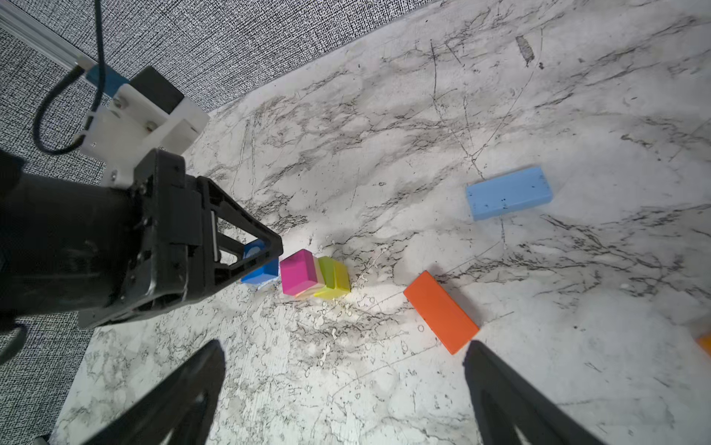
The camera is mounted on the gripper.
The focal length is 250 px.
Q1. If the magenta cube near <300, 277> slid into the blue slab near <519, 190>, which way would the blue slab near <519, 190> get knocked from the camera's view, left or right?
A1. right

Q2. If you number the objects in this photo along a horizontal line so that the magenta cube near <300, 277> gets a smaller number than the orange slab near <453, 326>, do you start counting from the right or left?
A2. left

